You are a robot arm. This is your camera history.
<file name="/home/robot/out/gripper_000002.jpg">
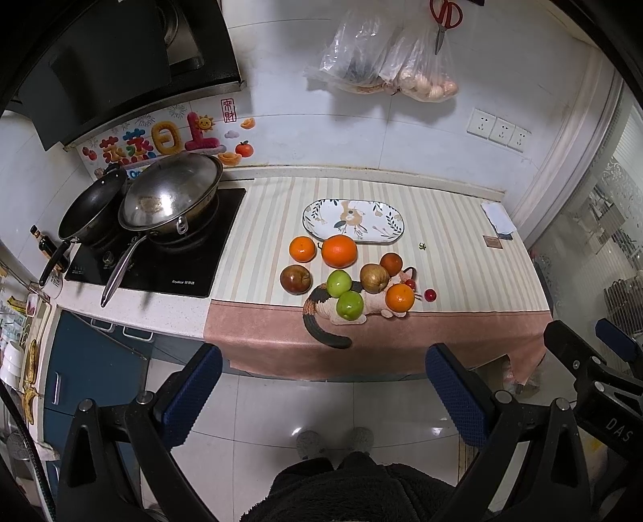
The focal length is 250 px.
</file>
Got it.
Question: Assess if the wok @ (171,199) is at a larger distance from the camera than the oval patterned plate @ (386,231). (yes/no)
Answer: No.

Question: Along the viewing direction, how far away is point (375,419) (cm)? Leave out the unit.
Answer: 106.0

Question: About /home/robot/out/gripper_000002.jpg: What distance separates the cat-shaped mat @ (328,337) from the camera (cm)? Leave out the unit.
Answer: 50.2

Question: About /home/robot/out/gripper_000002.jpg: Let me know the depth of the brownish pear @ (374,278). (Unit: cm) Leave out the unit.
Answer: 52.4

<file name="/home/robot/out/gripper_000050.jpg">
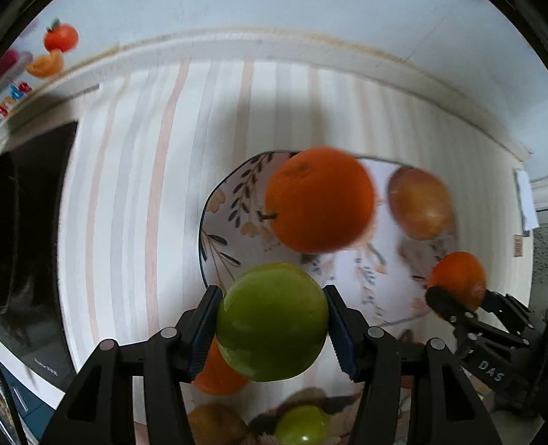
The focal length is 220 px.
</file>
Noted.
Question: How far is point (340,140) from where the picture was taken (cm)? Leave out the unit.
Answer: 22.1

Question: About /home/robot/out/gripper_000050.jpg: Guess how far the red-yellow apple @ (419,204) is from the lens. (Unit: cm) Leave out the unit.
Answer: 16.0

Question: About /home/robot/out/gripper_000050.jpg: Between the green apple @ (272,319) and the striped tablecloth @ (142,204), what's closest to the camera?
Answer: green apple

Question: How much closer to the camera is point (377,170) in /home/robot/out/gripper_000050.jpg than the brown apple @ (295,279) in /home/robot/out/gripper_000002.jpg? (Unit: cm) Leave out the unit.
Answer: 31.9

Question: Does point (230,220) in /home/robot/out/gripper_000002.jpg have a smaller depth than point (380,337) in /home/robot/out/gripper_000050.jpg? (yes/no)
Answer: No.

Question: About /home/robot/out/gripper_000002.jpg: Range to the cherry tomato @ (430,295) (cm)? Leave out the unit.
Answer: 54.4

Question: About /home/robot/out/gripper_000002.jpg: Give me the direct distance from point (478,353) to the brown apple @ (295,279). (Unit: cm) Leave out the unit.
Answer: 52.5

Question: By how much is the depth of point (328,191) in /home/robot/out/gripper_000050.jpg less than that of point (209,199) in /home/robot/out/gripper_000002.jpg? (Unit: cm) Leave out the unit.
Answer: 43.0

